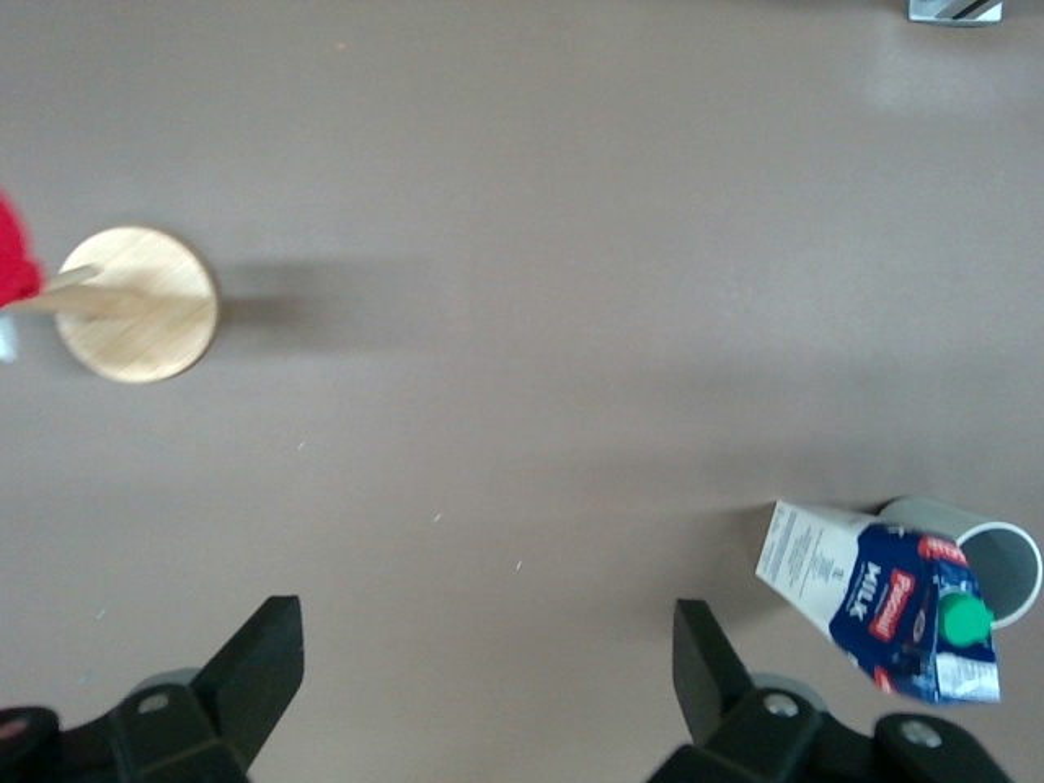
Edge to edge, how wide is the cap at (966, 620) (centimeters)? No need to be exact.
I'd say 3 centimeters.
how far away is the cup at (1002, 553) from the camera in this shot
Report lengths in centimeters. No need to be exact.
Close to 51 centimeters.
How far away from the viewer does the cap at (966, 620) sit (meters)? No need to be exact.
The camera is 0.39 meters from the cap at (966, 620).
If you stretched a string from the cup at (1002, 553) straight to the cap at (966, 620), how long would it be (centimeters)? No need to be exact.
Looks like 17 centimeters.
